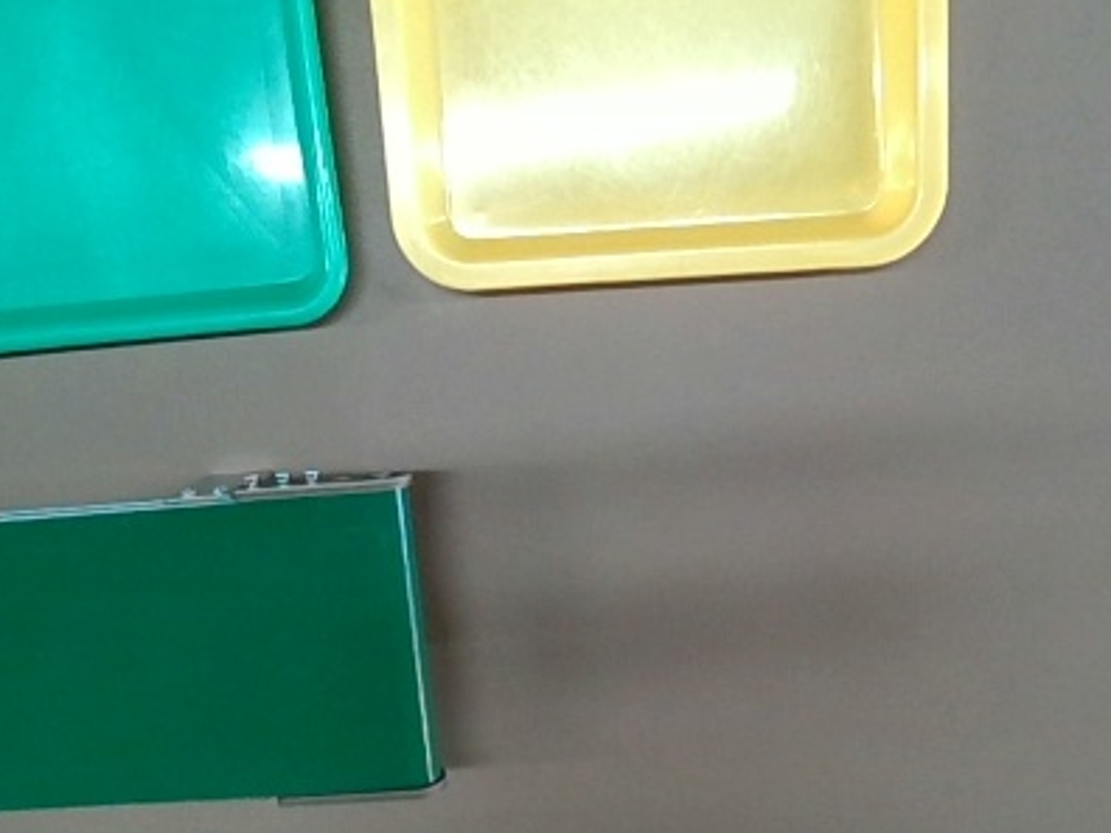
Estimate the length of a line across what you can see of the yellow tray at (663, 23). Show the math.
Physical size: about 26.6 cm
Edge pixels: (380, 50), (946, 50)
Size in the image = 946 - 380 = 566 px
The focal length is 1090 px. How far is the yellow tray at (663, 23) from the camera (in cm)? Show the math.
Distance = focal length * physical size / size in the image = 1090 * 26.6 / 566 = 51.2 cm
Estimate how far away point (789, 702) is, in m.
0.593
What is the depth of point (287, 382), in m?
0.565
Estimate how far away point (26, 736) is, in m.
0.531
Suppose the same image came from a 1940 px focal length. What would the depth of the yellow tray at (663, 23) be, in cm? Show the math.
Distance = focal length * physical size / size in the image = 1940 * 26.6 / 566 = 91.2 cm
